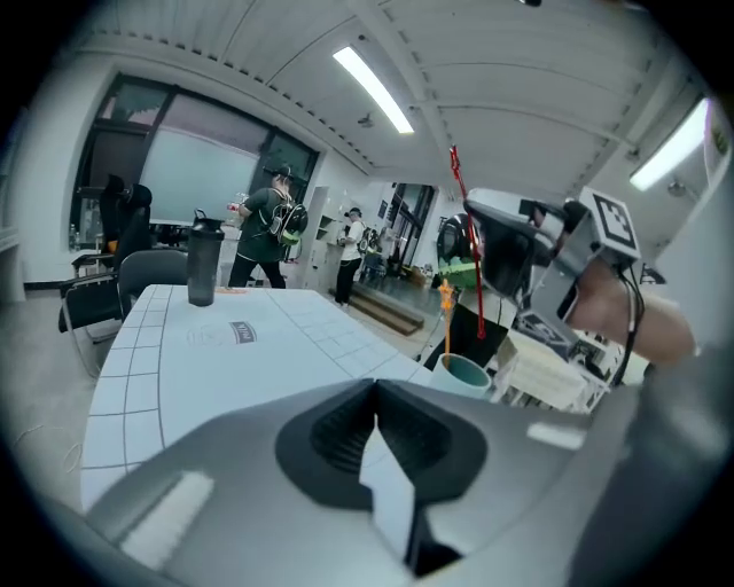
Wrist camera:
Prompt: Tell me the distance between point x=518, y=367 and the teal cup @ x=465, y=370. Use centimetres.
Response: About 101.4 cm

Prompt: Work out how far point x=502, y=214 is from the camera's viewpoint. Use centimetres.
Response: About 14.2 cm

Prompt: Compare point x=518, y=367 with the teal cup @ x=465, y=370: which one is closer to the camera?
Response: The teal cup @ x=465, y=370

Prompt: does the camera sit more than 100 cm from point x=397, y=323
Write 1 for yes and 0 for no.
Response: 1

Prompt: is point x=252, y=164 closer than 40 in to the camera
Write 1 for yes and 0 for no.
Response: 0

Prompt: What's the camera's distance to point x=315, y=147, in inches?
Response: About 97.4 in

